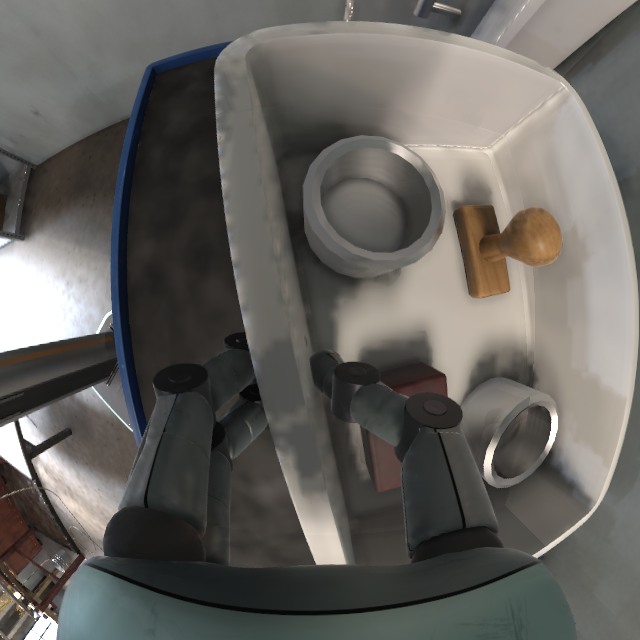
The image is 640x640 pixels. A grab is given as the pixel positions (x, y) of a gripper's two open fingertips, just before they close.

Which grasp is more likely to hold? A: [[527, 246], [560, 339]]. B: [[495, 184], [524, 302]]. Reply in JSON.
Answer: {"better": "B", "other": "finger_hits_object"}

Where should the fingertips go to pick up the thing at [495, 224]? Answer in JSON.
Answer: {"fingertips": [[509, 184], [518, 305]]}

